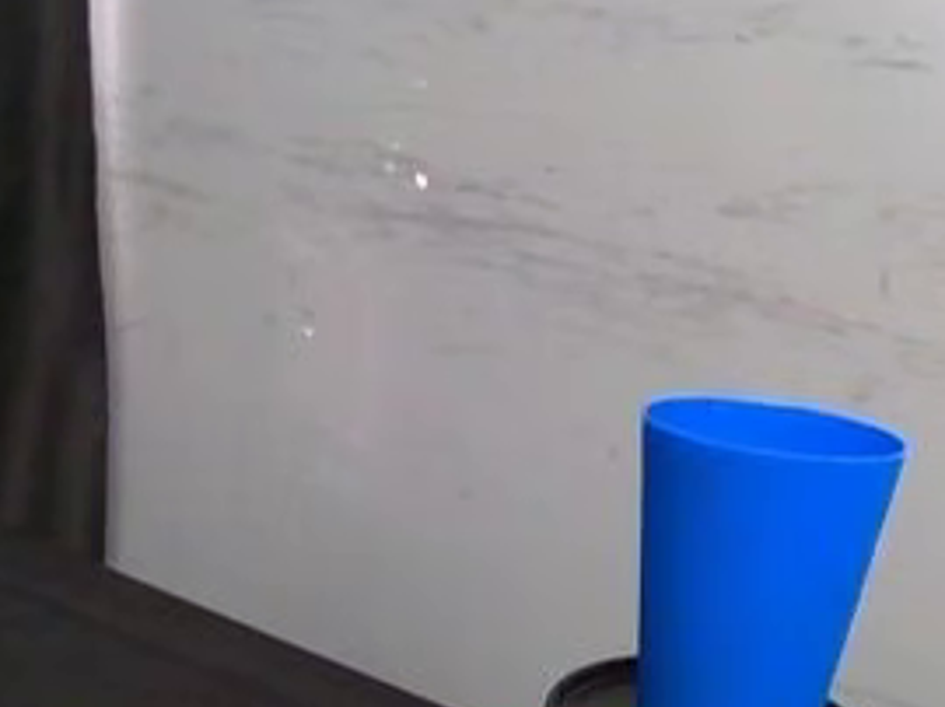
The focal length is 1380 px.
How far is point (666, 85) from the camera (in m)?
0.770
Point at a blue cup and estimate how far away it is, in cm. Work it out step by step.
Location: (768, 498)
Endpoints: (641, 544), (855, 612)
Size in pixels = √((855 - 641)² + (612 - 544)²) = 225 px
Physical size ≈ 5.2 cm
Distance = focal length · physical size / size in pixels = 1380 · 5.2 / 225 = 31.9 cm
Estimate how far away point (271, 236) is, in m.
0.971
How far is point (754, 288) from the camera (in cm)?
75.9
